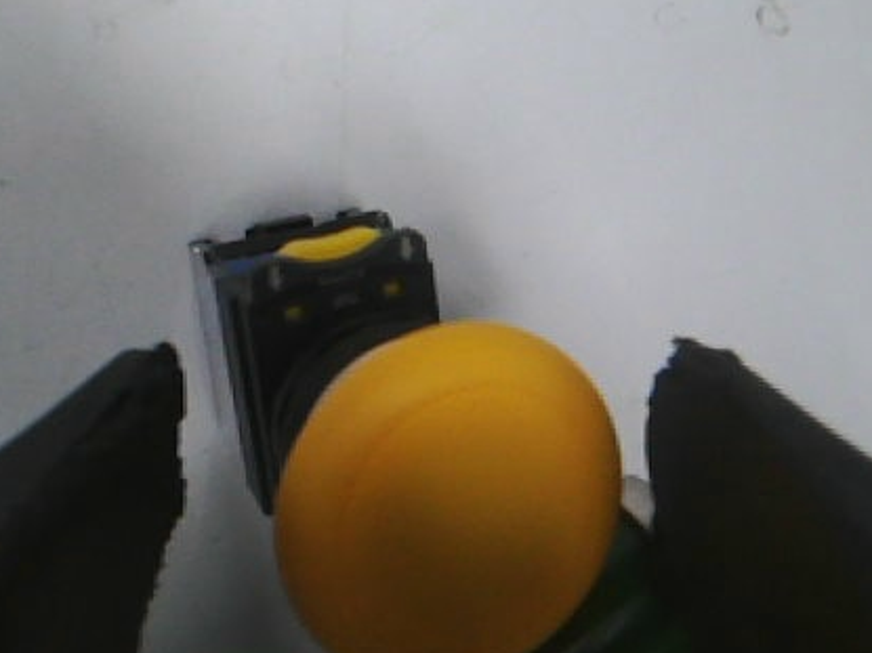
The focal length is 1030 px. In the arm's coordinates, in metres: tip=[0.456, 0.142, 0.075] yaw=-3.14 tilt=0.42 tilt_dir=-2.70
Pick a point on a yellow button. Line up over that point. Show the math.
Yellow button: at (448, 500)
Going straight down, the gripper lands at: (420, 478)
Gap right in the image ≈ -0.002 m
Gap up in the image ≈ 0.002 m
Image right, in the arm's axes = (cos(yaw), sin(yaw)) = (cos(-3.14), sin(-3.14)) = (-1.000, -0.002)
Image up, in the arm's axes = (-sin(yaw), cos(yaw)) = (0.002, -1.000)
Move = gap right × image right + gap up × image up = -0.002 × (-1.000, -0.002) + 0.002 × (0.002, -1.000) = (0.002, -0.002) m
New position = tip + move = (0.456, 0.142) + (0.002, -0.002) = (0.458, 0.140) m
Length of the move = √(0.002² + (-0.002)²) = 0.003 m
Already lined up (within 0.02 m)? 0.003 < 0.02, so yes
